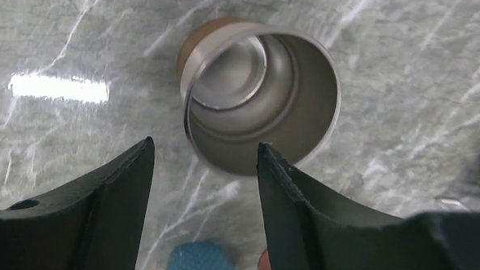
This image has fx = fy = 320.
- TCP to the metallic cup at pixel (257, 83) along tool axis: 7.6 cm.
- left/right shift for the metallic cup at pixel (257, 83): 3.3 cm right.
